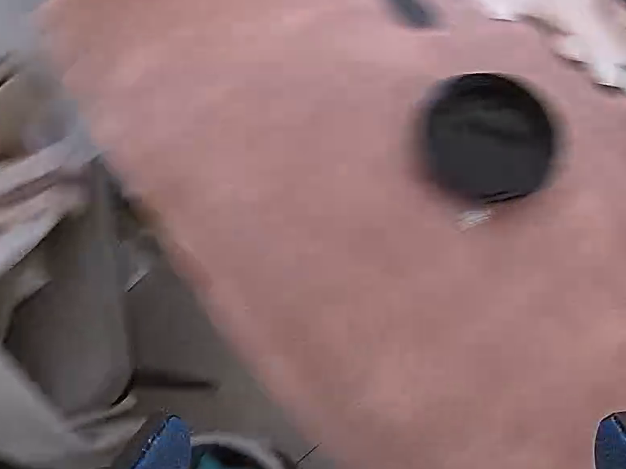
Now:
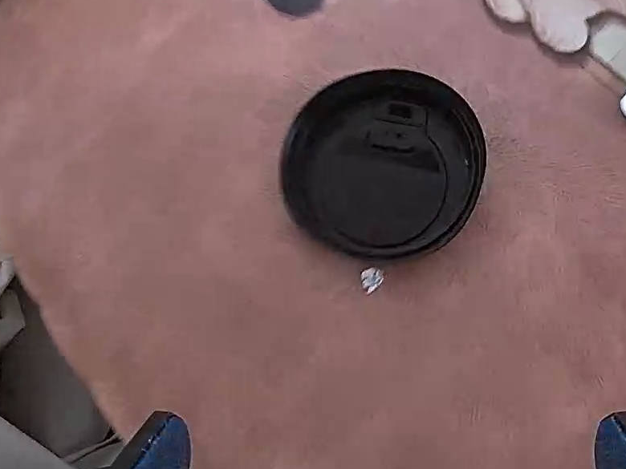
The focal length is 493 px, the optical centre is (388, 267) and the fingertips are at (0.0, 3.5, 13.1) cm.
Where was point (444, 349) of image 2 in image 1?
[520, 275]
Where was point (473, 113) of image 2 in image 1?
[550, 113]
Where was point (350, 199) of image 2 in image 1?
[460, 156]
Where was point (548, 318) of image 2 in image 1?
[593, 260]
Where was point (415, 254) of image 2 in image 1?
[503, 202]
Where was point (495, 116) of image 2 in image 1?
[560, 119]
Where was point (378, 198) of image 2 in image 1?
[481, 159]
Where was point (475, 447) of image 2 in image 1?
[541, 352]
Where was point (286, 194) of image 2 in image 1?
[413, 148]
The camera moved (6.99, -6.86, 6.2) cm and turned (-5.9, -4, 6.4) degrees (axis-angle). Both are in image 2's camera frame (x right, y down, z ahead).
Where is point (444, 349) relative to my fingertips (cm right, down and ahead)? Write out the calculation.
In image 1: (520, 275)
Lens distortion: small
Corrected for the turn = (520, 275) rotated by (5.9, 4, -6.4) degrees = (556, 207)
Disparity in y = 207 - 349 = -142 px
Pixels from centre = 207 - 267 = -60 px
Depth = (focal length · move down - pixels from centre · move ahead) / disparity = (493 · (-6.86) - (-60) · 6.2) / (-142) = (-3381.98 - (-372)) / (-142) = -3009.98 / (-142) = 21.2 cm
Right of the camera = (x - centre x) · depth / focal length = (444 - 388) · 21.2 / 493 = 2.4 cm
Down from the camera = (y - centre y) · depth / focal length = (349 - 267) · 21.2 / 493 = 3.5 cm
From the fingertips = (right, down, depth) - fingertips = (2.4, 3.5, 21.2) - (0.0, 3.5, 13.1) = (2.4, 0.0, 8.1) cm
If I closed now, would that point be between the fingertips? no
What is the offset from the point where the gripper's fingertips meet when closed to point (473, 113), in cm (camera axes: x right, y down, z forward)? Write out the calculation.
In image 1: (550, 113)
Lens distortion: too large to triangulate
Depth by eye ≈ 21.1 cm
Right of the camera ≈ 3.8 cm
Down from the camera ≈ -6.9 cm
From the fingertips = (right, down, depth) - fingertips = (3.8, -6.9, 21.1) - (0.0, 3.5, 13.1) = (3.8, -10.4, 8.0) cm
If I closed now, would that point be between the fingertips? no
